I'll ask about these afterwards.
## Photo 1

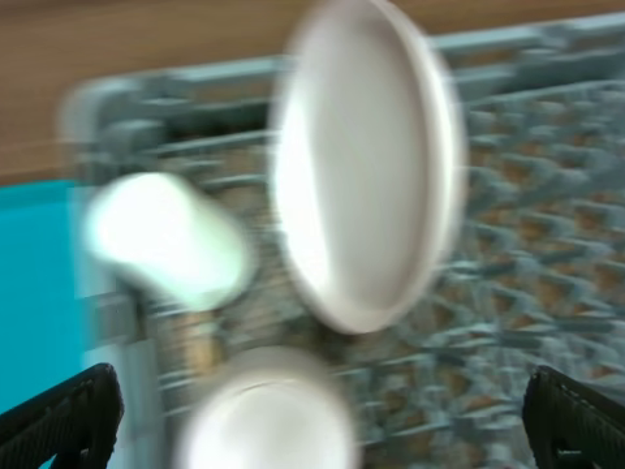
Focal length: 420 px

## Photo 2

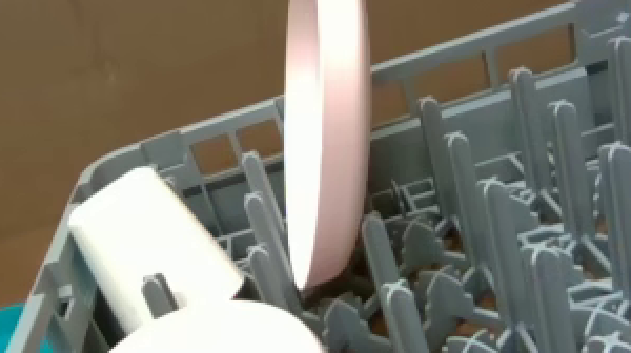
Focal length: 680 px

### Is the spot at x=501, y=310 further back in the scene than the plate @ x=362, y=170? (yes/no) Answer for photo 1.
yes

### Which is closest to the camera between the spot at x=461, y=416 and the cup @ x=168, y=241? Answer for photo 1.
the cup @ x=168, y=241

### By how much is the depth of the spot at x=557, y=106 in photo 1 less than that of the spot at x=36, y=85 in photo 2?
8.2 inches

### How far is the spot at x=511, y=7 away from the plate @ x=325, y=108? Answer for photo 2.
14.4 inches

